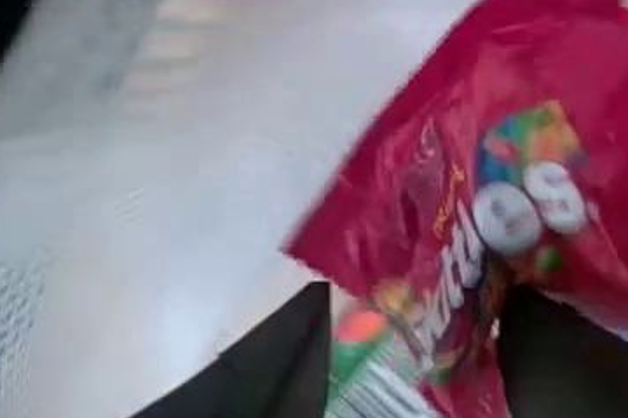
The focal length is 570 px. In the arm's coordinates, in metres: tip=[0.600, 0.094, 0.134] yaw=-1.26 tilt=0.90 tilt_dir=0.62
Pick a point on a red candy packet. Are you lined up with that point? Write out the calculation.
Red candy packet: at (541, 192)
Going straight down, the gripper lands at: (417, 307)
Error right in the picture ≈ 0.026 m
Error up in the picture ≈ 0.010 m
Picture right, in the arm's axes = (cos(yaw), sin(yaw)) = (cos(-1.26), sin(-1.26)) = (0.306, -0.952)
Picture up, in the arm's axes = (-sin(yaw), cos(yaw)) = (0.952, 0.306)
Move = error right * picture right + error up * picture up = 0.026 * (0.306, -0.952) + 0.010 * (0.952, 0.306) = (0.017, -0.022) m
Goal = tip + move = (0.600, 0.094) + (0.017, -0.022) = (0.617, 0.072) m
Length of the move = sqrt(0.017^2 + (-0.022)^2) = 0.028 m
Lined up (within 0.02 m)? 0.028 >= 0.02, so no
